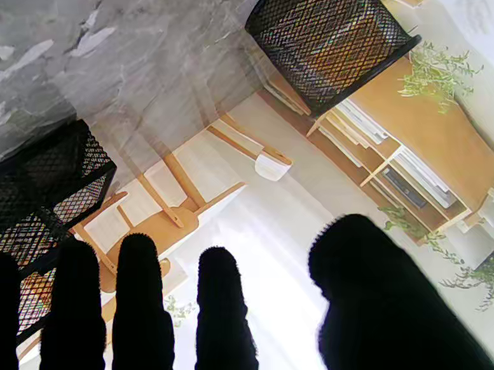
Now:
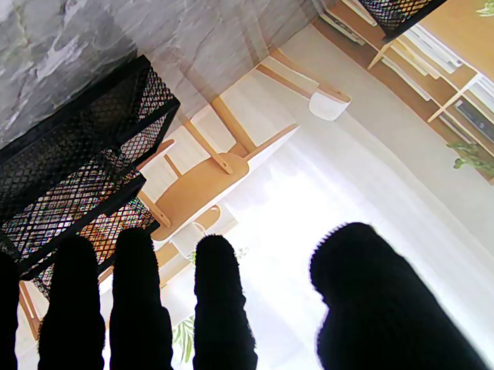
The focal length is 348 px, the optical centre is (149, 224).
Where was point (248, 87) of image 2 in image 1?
[198, 147]
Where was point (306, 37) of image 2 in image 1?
[252, 105]
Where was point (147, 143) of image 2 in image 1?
[91, 199]
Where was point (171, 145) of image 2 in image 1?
[124, 197]
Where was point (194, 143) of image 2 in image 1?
[146, 196]
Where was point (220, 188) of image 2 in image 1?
[171, 241]
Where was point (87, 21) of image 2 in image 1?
[14, 90]
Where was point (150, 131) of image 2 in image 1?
[93, 188]
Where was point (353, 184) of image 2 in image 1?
[296, 241]
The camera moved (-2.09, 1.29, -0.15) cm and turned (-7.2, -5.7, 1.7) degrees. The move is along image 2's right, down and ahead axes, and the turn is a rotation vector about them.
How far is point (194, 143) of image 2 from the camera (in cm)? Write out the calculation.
Match in image 1: (146, 196)
Lens distortion: small
With the camera's turn undone = (146, 196) rotated by (7.2, 5.7, -1.7) degrees = (180, 151)
Disparity in x = 180 - 194 = -14 px
Pixels from centre = 180 - 149 = 31 px
Depth = (focal length × move right - pixels from centre × move ahead) / disparity = (348 × (-2.09) - 31 × (-0.15)) / (-14) = (-727.32 - (-4.65)) / (-14) = -722.67 / (-14) = 51.6 cm
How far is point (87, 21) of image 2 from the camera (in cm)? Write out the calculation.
Match in image 1: (14, 90)
Lens distortion: small
With the camera's turn undone = (14, 90) rotated by (7.2, 5.7, -1.7) degrees = (41, 46)
Disparity in x = 41 - 87 = -46 px
Pixels from centre = 41 - 149 = -108 px
Depth = (focal length × move right - pixels from centre × move ahead) / disparity = (348 × (-2.09) - (-108) × (-0.15)) / (-46) = (-727.32 - 16.2) / (-46) = -743.52 / (-46) = 16.2 cm
